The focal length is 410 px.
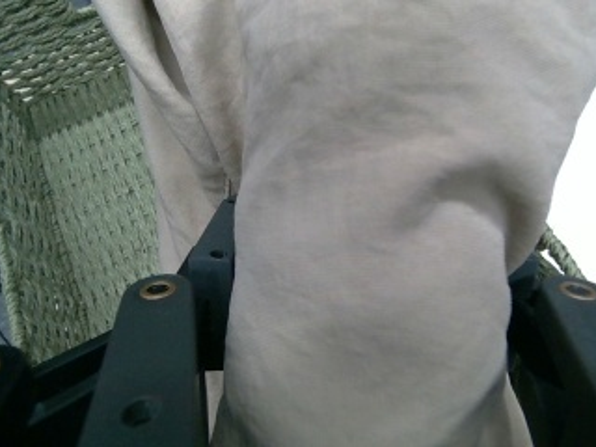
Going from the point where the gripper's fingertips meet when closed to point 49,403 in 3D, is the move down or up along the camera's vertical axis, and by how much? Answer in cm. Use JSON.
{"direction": "down", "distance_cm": 2.7}

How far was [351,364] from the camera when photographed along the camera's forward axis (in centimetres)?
6.4

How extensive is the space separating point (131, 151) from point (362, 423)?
322mm

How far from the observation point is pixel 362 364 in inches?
2.50

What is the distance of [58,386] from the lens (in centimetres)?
7.0

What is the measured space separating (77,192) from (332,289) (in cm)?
32.1

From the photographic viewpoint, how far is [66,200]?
1.072 ft

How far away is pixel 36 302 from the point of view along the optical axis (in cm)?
25.0

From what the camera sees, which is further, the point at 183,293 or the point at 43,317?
the point at 43,317

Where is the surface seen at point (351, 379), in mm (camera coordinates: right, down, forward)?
(9, 25, 64)

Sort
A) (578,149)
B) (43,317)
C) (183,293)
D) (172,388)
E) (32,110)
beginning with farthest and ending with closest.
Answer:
(32,110) > (578,149) > (43,317) > (183,293) > (172,388)

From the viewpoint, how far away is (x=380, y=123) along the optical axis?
6.7 centimetres

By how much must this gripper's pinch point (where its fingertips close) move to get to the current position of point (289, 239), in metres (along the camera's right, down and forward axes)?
(-0.017, 0.001, -0.041)

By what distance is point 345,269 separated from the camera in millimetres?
65

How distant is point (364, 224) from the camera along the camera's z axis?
0.213 ft

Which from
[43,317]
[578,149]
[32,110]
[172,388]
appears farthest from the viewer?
[32,110]

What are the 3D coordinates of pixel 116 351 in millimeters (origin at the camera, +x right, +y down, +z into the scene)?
(-27, 19, 62)

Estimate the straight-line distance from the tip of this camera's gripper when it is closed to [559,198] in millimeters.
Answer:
250

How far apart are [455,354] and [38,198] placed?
33.5 cm

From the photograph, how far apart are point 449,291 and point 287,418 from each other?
0.108ft

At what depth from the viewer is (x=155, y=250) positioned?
0.305 m

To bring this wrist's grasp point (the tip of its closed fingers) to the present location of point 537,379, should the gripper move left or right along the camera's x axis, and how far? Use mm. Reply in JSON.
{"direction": "right", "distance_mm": 27}

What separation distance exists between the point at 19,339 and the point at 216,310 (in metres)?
0.196

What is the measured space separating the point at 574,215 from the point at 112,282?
0.339 meters

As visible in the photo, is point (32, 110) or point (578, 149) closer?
point (578, 149)

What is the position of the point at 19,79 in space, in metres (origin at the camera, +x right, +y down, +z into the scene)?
(-0.222, -0.116, 0.335)
